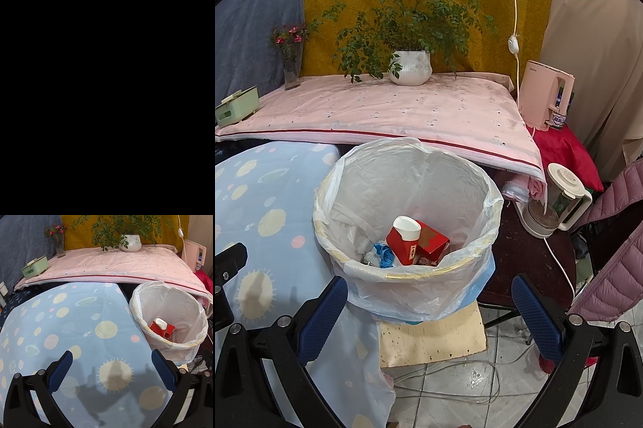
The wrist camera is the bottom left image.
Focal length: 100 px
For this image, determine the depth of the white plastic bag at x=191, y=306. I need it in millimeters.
259 mm.
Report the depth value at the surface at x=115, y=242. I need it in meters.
0.528 m.
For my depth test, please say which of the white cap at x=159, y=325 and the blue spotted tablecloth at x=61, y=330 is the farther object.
The white cap.
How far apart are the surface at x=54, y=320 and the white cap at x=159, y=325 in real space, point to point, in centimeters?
35.6 cm.
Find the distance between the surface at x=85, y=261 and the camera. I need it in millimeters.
522 mm.
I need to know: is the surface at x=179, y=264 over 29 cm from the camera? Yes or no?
Yes.
